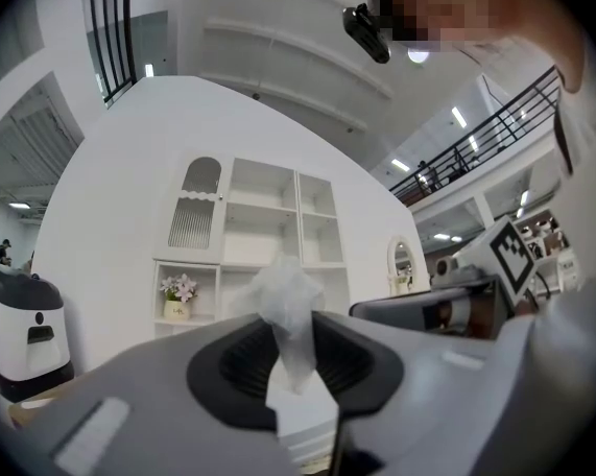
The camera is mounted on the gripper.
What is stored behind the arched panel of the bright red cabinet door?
The cabinet door with the arched panel is white rather than bright red, and its contents cannot be clearly seen.

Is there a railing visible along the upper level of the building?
Yes, a dark railing runs along the upper level.

Depth reading at point (258, 127)? Give it in centimetres.
133.2 cm

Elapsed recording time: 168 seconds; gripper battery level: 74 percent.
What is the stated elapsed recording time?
168 seconds.

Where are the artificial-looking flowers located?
The flowers are in a small pot inside a lower-left compartment of the white shelving unit.

